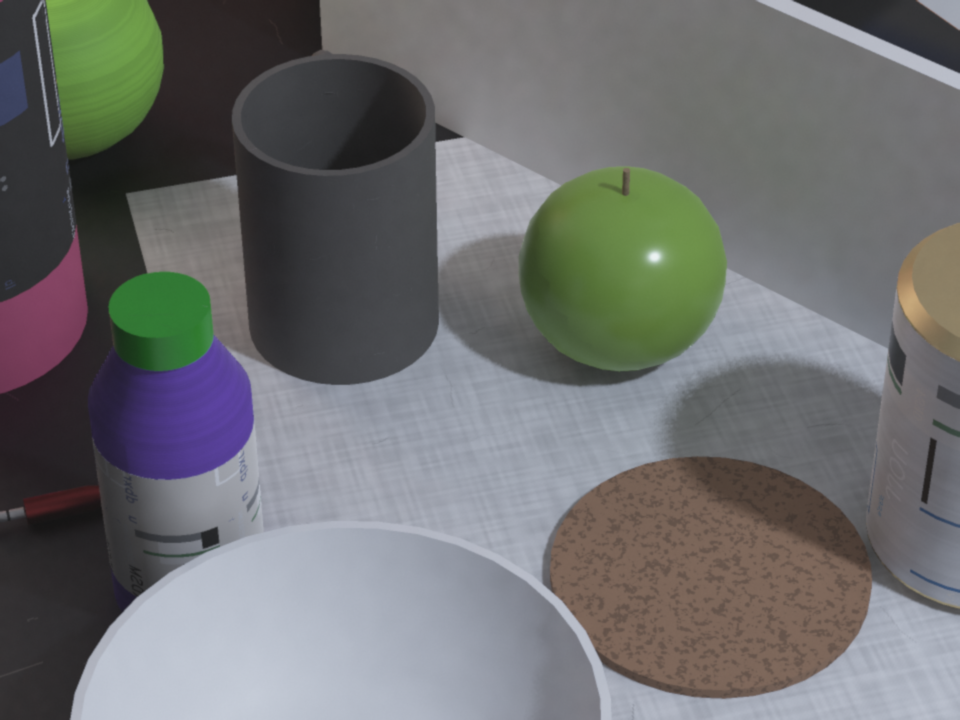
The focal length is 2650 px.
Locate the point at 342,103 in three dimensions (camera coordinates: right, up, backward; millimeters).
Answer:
(-48, 90, -931)

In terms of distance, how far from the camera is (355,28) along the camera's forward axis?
1.05 m

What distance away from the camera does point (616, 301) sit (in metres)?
0.89

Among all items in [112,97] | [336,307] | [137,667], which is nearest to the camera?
[137,667]

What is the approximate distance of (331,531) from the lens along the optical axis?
2.671 ft

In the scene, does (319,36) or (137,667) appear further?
(319,36)

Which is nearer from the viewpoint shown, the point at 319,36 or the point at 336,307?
the point at 336,307

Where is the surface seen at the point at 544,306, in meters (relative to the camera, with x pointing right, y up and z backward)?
(0.022, 0.018, -0.907)

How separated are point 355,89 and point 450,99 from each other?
11.1 cm

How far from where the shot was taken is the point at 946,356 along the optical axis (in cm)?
78.5

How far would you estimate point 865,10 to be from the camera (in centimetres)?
108.2

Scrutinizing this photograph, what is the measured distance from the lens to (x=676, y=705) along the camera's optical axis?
82.2cm

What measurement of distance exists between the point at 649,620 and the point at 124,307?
19.7 cm

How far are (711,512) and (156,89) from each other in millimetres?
288

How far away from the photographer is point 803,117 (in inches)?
35.87

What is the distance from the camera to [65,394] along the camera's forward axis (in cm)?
92.9

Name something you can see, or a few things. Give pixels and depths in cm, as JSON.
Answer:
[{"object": "bottle", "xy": [170, 434], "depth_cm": 78.6}]

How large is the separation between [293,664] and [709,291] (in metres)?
0.20
